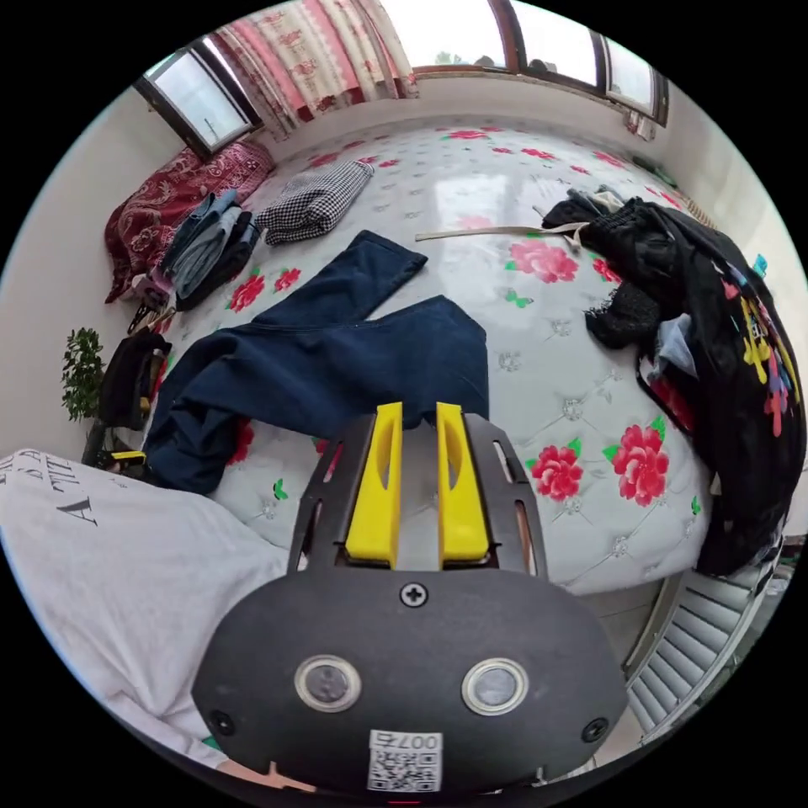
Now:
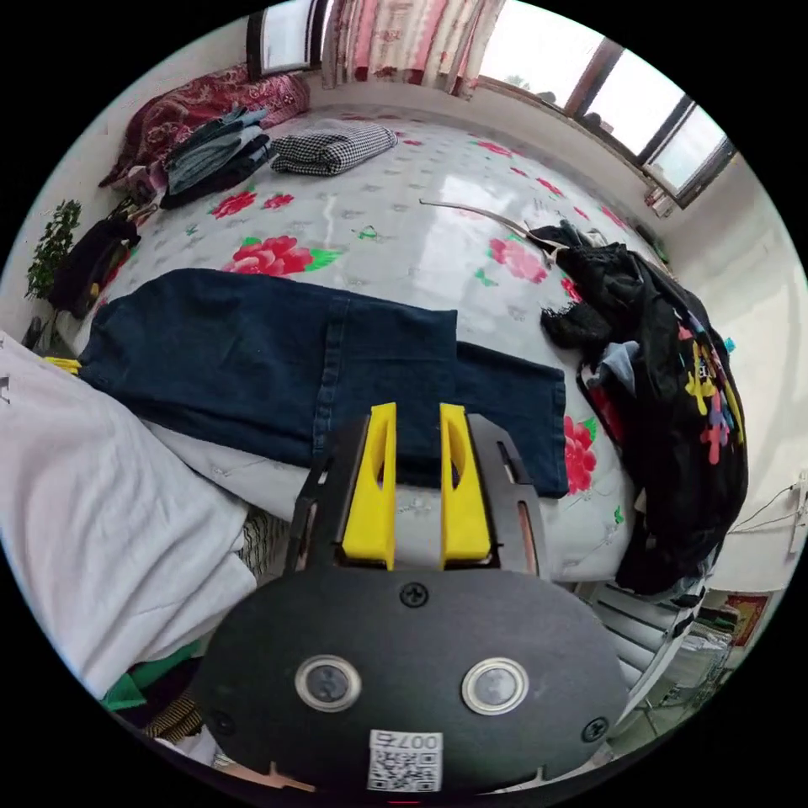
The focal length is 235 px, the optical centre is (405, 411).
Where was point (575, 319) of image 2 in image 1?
[621, 312]
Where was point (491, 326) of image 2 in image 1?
[539, 354]
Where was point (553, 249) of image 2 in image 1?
[574, 232]
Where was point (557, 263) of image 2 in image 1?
[583, 245]
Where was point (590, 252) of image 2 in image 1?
[611, 220]
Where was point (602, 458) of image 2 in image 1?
[674, 455]
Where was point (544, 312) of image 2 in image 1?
[588, 315]
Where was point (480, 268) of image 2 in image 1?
[509, 289]
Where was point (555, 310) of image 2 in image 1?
[598, 306]
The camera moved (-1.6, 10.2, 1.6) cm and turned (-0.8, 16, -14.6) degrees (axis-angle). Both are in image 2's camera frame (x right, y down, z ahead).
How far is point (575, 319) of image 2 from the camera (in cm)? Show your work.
Same point in image 1: (621, 312)
Lens distortion: too large to triangulate
Depth by eye ≈ 41.4 cm
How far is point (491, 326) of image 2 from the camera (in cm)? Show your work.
Same point in image 1: (539, 354)
Lens distortion: too large to triangulate
Depth by eye ≈ 41.0 cm
